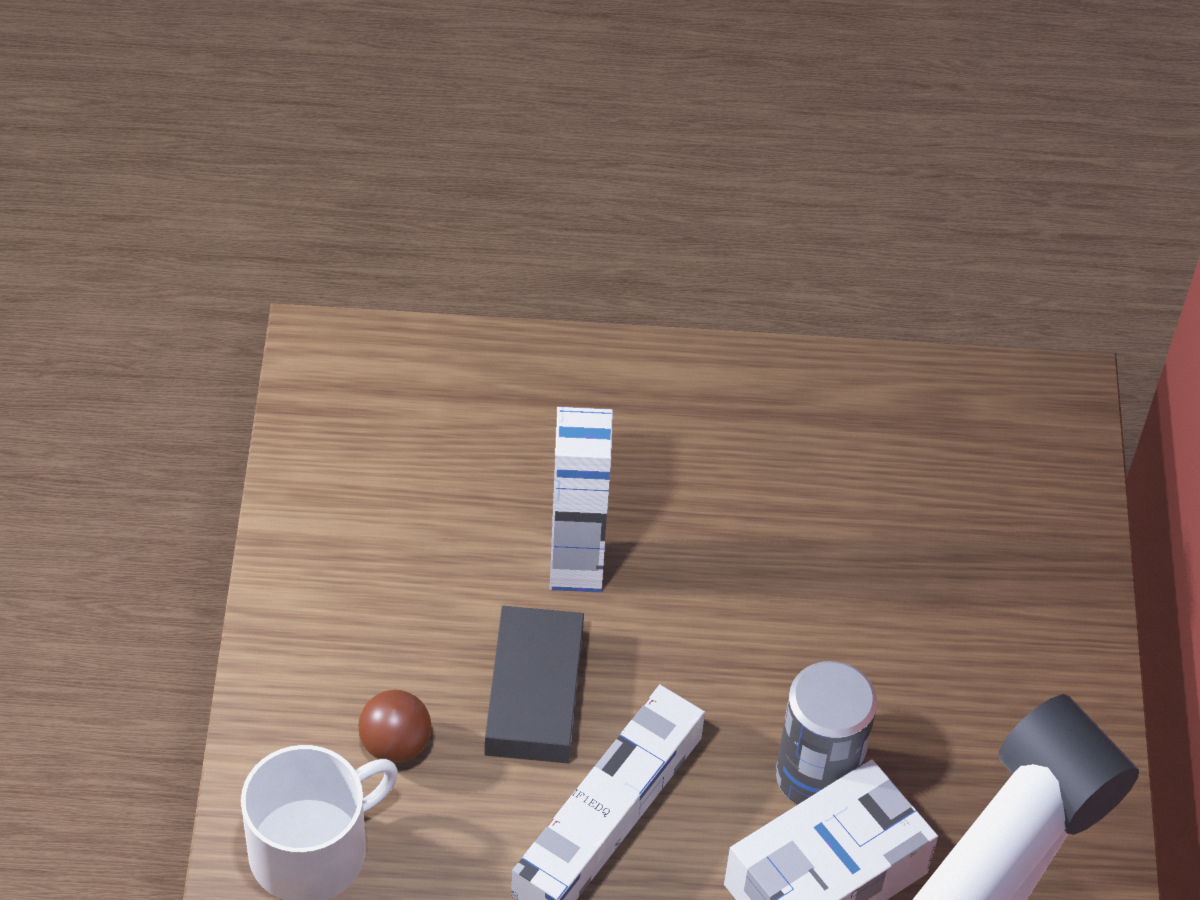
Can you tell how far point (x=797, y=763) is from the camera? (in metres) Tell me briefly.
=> Somewhere near 2.12 m.
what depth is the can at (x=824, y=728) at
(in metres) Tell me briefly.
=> Roughly 2.07 m.
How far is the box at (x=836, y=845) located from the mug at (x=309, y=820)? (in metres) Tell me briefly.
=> approx 0.40 m
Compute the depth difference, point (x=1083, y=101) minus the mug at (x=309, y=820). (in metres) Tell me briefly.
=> Estimated 1.62 m.
